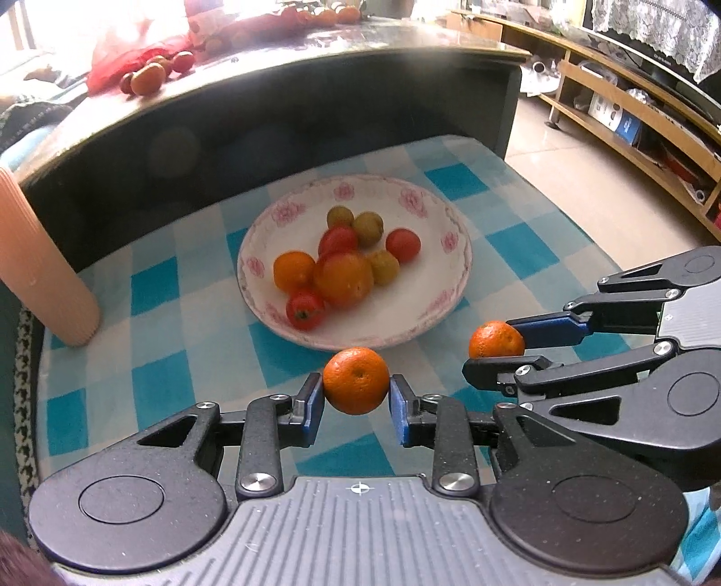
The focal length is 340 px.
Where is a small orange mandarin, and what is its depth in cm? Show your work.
Location: (355, 380)
Opposite edges: (356, 347), (356, 415)
Apparent size = 415 - 347 = 68 px
True size ≈ 3.1 cm
Distance = focal length · true size / apparent size = 340 · 3.1 / 68 = 15.5 cm
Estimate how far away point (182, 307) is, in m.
0.269
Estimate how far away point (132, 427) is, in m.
0.205
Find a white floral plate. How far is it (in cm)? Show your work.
Location: (439, 288)
Opposite edges: (237, 266), (471, 259)
Apparent size = √((471 - 237)² + (266 - 259)²) = 234 px
True size ≈ 17.9 cm
Distance = focal length · true size / apparent size = 340 · 17.9 / 234 = 26.0 cm
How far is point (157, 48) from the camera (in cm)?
43.6
